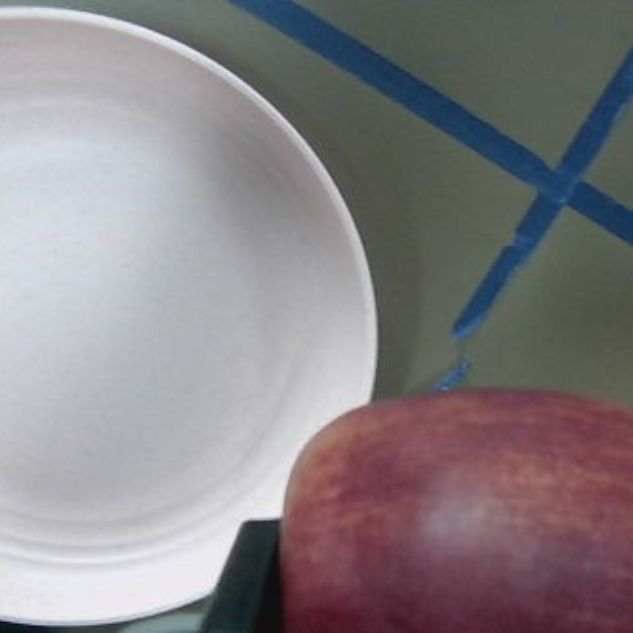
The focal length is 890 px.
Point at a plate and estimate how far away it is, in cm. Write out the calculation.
Pixel: (82, 290)
Edge pixels: (84, 14), (84, 622)
Apparent size = 622 - 14 = 608 px
True size ≈ 19.3 cm
Distance = focal length × true size / apparent size = 890 × 19.3 / 608 = 28.3 cm
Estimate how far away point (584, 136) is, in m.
0.298
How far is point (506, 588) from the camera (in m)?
0.129
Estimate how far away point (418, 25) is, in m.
0.285
